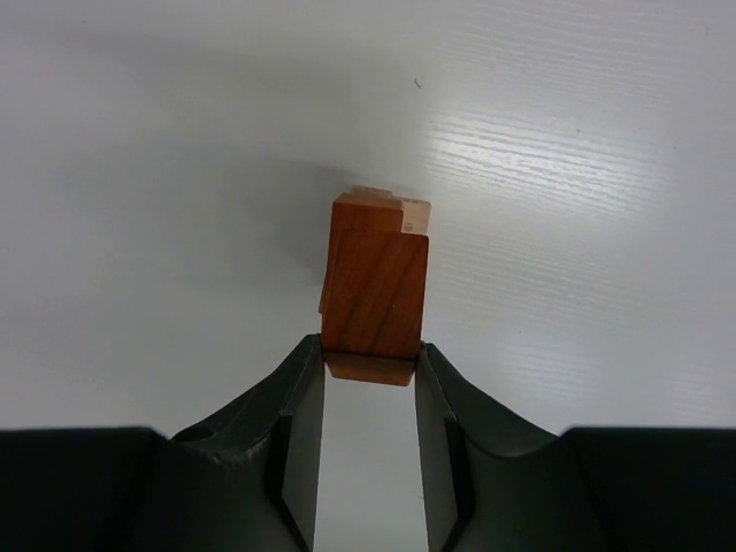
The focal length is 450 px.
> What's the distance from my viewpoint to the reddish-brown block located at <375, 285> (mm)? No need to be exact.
138
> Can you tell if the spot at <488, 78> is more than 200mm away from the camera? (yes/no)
Yes.
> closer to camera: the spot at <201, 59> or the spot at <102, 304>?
spot at <201, 59>
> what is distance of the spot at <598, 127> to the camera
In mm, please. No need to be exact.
267
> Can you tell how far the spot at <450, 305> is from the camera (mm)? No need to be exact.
307
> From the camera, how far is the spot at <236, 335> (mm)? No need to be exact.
323
